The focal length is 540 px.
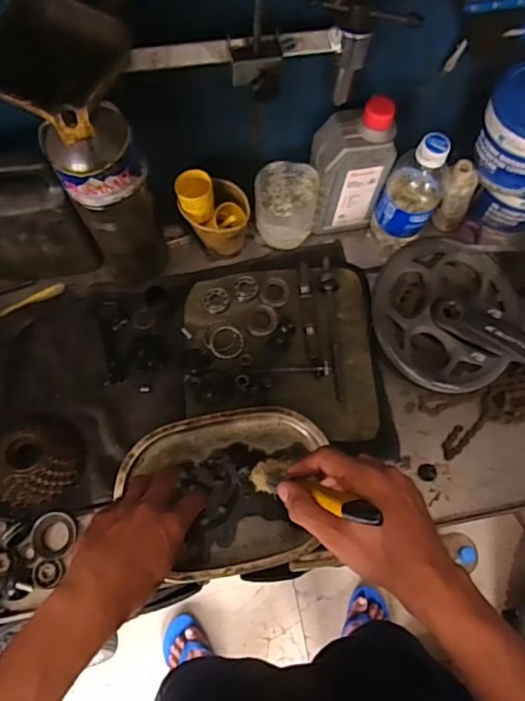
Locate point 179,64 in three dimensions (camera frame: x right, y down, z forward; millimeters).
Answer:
(-70, -241, 456)

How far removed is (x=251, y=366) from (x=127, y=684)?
100.8 centimetres

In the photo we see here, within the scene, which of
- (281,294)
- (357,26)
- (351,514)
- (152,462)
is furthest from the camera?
(281,294)

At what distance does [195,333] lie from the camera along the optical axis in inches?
25.02

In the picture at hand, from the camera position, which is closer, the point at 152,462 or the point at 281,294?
the point at 152,462

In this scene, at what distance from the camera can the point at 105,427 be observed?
59.1 cm

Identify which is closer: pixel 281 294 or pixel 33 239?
pixel 33 239

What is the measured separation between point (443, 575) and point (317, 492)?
0.362ft

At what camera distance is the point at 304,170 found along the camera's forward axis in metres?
0.61

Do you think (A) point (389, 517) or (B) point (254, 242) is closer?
(A) point (389, 517)

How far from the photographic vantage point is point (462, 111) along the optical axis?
607 millimetres

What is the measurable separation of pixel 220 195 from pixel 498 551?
3.862 feet

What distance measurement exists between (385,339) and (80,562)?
37.5 centimetres

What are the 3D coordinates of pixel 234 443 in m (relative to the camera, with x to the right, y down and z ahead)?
(-0.030, 0.098, 0.571)

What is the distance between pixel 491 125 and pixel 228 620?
1.17m

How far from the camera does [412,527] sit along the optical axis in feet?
1.34

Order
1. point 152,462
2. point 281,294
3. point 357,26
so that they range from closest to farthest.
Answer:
1. point 357,26
2. point 152,462
3. point 281,294

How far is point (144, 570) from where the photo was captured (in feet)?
1.42

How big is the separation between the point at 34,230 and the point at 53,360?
0.493ft

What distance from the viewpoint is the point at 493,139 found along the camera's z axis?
56.6 cm

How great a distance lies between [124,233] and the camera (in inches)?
21.72

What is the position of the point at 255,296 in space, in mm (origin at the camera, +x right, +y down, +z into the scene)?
(-8, -64, 641)

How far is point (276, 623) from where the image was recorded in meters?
1.28
